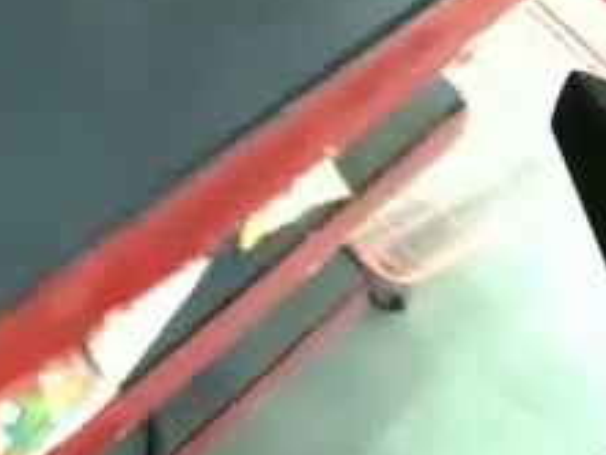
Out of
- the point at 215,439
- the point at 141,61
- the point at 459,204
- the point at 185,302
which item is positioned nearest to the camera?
the point at 141,61

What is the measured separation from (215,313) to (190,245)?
42.9cm

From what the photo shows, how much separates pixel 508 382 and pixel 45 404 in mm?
941

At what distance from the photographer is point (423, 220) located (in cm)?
148.7

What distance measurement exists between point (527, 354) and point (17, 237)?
4.228ft

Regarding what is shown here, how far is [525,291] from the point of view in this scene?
1584 mm

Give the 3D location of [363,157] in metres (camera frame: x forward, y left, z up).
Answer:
(0.963, -0.059, 0.074)

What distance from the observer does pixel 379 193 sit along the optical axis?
0.965 meters

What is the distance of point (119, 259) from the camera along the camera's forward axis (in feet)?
1.200

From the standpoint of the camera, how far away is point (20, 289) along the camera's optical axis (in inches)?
13.40

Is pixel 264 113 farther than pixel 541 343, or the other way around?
pixel 541 343

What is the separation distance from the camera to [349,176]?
946 mm

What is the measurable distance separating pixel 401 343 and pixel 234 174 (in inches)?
42.79

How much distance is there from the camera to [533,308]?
1579mm

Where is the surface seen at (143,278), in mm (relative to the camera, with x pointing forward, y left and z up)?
(389, 70, -22)

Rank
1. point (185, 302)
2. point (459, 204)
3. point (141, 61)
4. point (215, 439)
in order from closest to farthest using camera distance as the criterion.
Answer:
point (141, 61), point (185, 302), point (215, 439), point (459, 204)

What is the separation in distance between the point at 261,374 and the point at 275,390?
0.275 feet

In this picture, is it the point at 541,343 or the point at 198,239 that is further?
the point at 541,343

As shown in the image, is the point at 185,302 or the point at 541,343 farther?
the point at 541,343

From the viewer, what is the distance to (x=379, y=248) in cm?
141.2

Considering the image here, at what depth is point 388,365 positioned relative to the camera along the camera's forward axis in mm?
1431

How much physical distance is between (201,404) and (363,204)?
421mm

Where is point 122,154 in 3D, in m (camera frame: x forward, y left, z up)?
(0.381, 0.078, 0.031)
